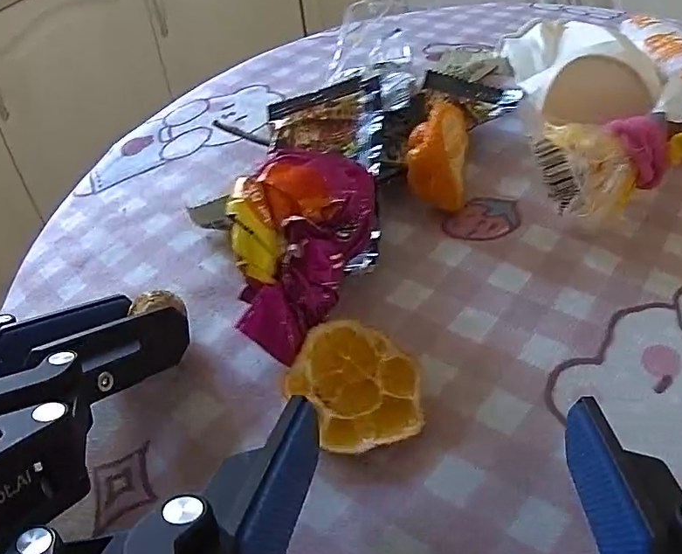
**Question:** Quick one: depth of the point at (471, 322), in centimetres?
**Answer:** 16.3 cm

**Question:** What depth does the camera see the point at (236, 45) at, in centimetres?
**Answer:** 130.9 cm

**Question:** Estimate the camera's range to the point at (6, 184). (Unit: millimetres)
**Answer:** 1068 mm

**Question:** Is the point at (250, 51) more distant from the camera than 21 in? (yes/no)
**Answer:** yes

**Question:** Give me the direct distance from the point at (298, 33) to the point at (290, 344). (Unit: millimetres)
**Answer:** 1441 mm

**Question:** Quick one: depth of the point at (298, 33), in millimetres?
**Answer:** 1407 mm

